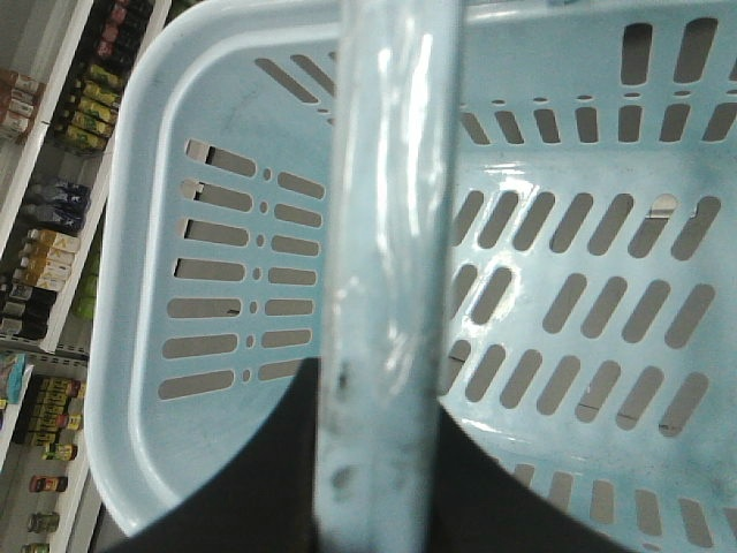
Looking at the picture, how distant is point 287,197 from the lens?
30.7 centimetres

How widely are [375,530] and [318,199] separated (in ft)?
0.881

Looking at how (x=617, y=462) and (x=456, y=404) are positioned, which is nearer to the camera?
(x=617, y=462)

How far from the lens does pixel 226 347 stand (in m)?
0.280

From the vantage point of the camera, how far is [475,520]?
6.9cm

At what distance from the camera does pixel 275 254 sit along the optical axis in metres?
0.307

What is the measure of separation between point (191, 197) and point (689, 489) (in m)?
0.257

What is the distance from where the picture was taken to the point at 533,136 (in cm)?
28.0

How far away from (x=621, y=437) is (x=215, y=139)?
236 mm

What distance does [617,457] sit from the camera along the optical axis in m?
0.277

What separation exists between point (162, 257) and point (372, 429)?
0.178m

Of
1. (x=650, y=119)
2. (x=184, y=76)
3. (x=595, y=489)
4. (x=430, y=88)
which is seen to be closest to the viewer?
(x=430, y=88)

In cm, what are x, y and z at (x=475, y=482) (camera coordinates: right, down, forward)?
(1.6, 3.1, 7.8)

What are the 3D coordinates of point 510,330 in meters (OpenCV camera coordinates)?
(0.083, 0.042, 0.307)

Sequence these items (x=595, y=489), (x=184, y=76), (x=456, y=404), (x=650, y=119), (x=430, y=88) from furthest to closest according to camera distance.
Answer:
1. (x=456, y=404)
2. (x=595, y=489)
3. (x=650, y=119)
4. (x=184, y=76)
5. (x=430, y=88)

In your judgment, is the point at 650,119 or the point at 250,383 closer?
the point at 650,119

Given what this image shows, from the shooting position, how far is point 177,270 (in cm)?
25.2

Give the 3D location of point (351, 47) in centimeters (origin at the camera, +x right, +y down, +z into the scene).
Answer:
(-0.1, -2.9, 8.1)

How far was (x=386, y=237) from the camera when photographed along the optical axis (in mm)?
80

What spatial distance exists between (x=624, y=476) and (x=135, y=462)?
0.219m

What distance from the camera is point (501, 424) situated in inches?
11.97
